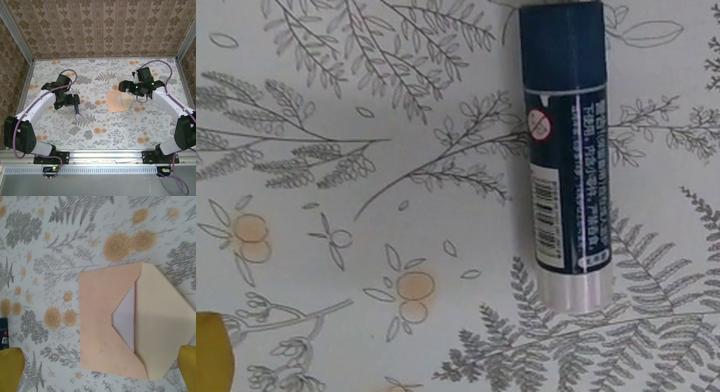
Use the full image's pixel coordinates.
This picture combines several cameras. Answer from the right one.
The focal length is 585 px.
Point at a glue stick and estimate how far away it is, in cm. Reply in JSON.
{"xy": [563, 158], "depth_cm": 17.1}
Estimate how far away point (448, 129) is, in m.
0.191
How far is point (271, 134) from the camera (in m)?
0.185
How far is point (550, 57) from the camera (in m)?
0.166
